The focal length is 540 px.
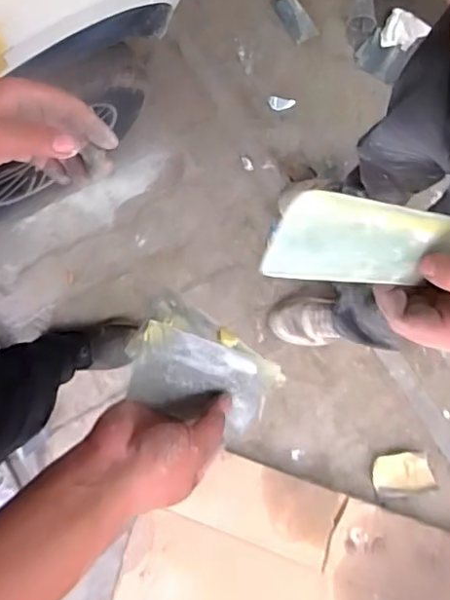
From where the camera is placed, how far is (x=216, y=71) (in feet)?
4.744

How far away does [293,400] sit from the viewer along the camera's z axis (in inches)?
57.06

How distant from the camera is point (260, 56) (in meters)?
1.452

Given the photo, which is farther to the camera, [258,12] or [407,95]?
[258,12]

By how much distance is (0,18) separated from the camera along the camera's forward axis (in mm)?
678

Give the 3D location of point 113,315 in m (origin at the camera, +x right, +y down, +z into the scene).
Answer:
(-0.287, 0.021, 1.423)

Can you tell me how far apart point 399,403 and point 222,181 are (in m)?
0.684

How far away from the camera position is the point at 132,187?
4.691 ft

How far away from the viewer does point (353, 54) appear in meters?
1.443

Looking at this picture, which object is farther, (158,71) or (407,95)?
(158,71)

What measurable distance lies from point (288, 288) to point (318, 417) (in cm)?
30.5

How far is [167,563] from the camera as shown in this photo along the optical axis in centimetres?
143.1

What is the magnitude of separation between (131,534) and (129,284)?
1.781 feet

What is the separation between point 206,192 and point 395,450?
75.4 centimetres

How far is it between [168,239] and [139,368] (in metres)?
0.921

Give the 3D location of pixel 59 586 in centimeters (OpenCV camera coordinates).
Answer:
(-12.0, 18.6, 44.7)

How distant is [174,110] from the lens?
4.740 ft

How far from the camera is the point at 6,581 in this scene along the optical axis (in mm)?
424

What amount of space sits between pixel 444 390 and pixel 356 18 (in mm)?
989

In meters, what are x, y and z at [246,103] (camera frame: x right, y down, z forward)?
(0.064, -0.552, 1.453)
